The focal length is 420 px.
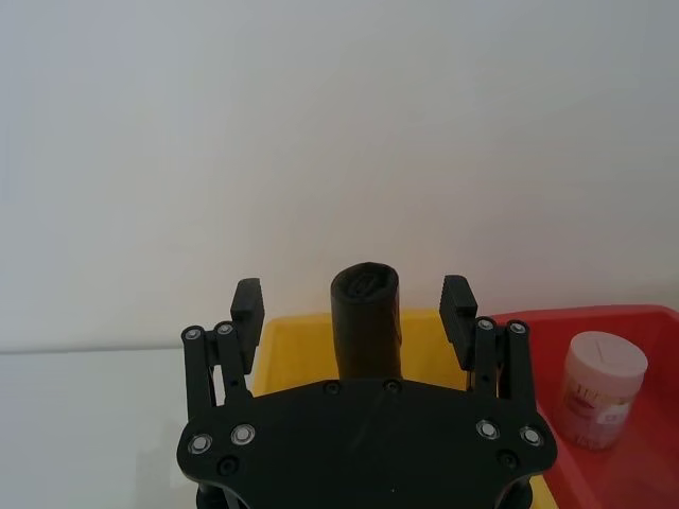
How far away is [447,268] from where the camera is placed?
1.486 ft

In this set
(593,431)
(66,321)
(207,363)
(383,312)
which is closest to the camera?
(207,363)

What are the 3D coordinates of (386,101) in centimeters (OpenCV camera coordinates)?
(4.3, -13.9, 37.5)

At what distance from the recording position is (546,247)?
436 millimetres

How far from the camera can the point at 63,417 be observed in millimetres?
404

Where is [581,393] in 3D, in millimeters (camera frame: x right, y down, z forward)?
(192, 109, 327)

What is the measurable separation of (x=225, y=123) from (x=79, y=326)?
1.017 ft

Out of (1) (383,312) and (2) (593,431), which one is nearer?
(1) (383,312)

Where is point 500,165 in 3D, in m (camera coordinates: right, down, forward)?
(0.155, -0.086, 0.400)

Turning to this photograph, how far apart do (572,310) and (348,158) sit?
261 millimetres

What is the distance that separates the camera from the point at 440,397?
0.391 ft

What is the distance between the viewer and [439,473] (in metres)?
0.099

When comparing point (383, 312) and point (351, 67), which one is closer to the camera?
point (383, 312)

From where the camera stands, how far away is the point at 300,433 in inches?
4.24

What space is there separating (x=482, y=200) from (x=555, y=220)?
0.259ft

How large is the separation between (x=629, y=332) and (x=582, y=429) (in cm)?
12.1

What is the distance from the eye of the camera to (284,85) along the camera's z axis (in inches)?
14.61

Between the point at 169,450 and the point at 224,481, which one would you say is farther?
the point at 169,450

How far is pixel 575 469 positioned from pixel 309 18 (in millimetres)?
386

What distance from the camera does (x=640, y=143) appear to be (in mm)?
386

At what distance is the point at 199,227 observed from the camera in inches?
17.14

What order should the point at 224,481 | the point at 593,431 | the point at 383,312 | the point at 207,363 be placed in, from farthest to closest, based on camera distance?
1. the point at 593,431
2. the point at 383,312
3. the point at 207,363
4. the point at 224,481

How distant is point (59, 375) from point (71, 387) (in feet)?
0.092
